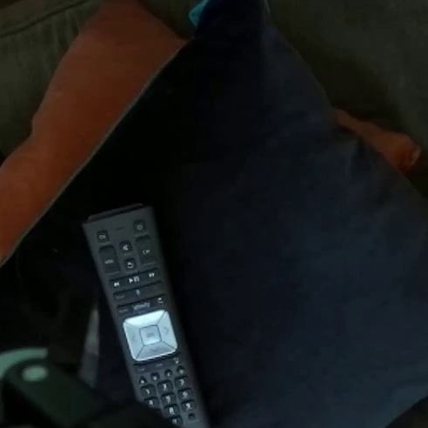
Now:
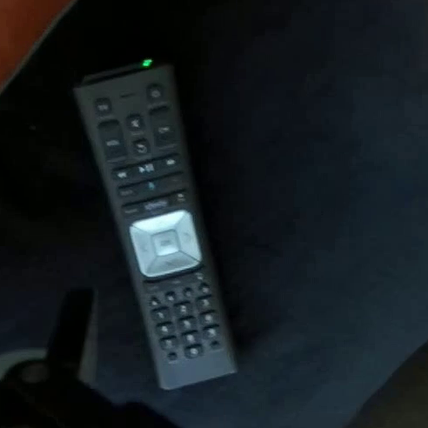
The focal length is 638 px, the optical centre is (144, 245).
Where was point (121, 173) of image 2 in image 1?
[116, 283]
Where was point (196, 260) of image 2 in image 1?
[173, 348]
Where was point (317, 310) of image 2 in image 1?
[279, 392]
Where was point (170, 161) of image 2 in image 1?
[151, 274]
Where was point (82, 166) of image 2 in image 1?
[89, 278]
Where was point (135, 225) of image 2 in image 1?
[126, 321]
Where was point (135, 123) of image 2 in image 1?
[125, 247]
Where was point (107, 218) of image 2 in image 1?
[107, 316]
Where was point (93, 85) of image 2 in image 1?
[95, 222]
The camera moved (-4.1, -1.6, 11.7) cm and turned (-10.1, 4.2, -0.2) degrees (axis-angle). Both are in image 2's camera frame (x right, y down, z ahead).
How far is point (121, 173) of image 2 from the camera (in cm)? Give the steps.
Match in image 1: (116, 283)
Lens distortion: small
Without the rotation = (116, 283) rotated by (10.1, -4.2, 0.2) degrees = (69, 170)
Parallax in x = 69 - 121 = -52 px
Pixels from centre = 69 - 144 = -75 px
Depth = (focal length · move right - pixels from centre · move ahead) / parallax = (638 · (-4.1) - (-75) · 11.7) / (-52) = (-2615.8 - (-877.5)) / (-52) = -1738.3 / (-52) = 33.4 cm
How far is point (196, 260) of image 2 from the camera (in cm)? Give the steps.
Match in image 1: (173, 348)
Lens distortion: small
Without the rotation = (173, 348) rotated by (10.1, -4.2, 0.2) degrees = (126, 235)
Parallax in x = 126 - 196 = -70 px
Pixels from centre = 126 - 144 = -18 px
Depth = (focal length · move right - pixels from centre · move ahead) / parallax = (638 · (-4.1) - (-18) · 11.7) / (-70) = (-2615.8 - (-210.6)) / (-70) = -2405.2 / (-70) = 34.4 cm
